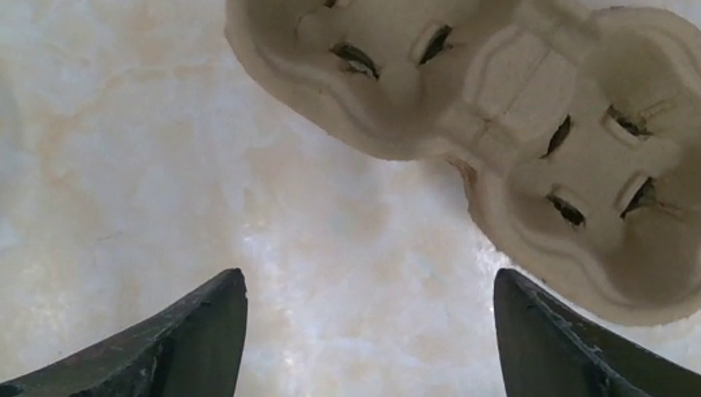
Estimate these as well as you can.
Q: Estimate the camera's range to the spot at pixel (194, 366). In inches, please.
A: 4.2 in
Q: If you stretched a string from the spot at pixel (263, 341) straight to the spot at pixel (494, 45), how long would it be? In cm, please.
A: 18.6 cm
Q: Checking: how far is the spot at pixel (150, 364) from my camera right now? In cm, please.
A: 8.8 cm
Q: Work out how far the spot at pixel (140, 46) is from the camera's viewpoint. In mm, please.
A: 286 mm
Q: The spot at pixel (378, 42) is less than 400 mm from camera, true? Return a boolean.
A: True
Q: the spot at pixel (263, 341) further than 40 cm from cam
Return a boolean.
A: False
